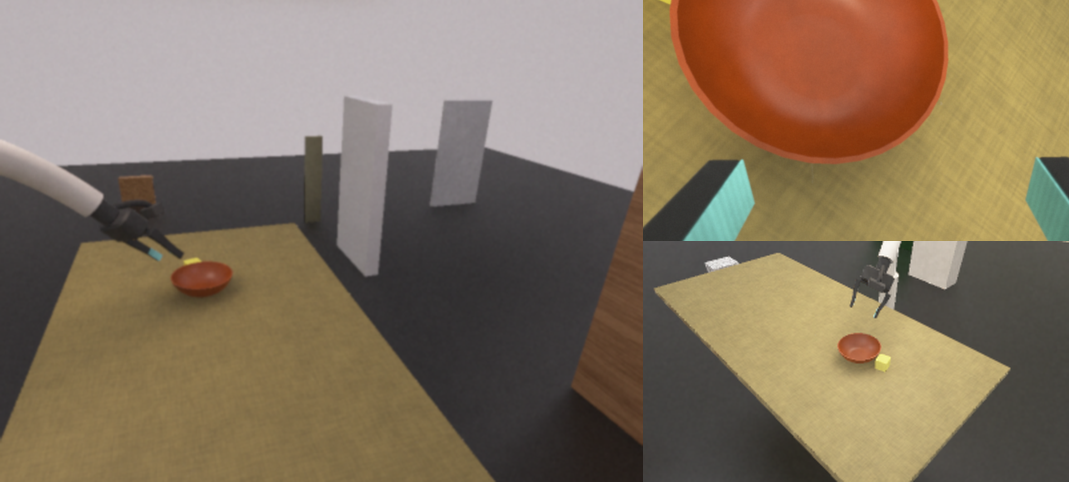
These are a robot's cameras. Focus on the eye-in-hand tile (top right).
> Let me check the distance from the spot at column 850, row 227 to the bowl at column 809, row 41.
approx. 4.9 in
> From the viewpoint of this shot, is the spot at column 960, row 173 under 14 in away? Return a boolean.
true
> Tell me the distance from the camera to the bowl at column 809, row 41.
approx. 8.9 in
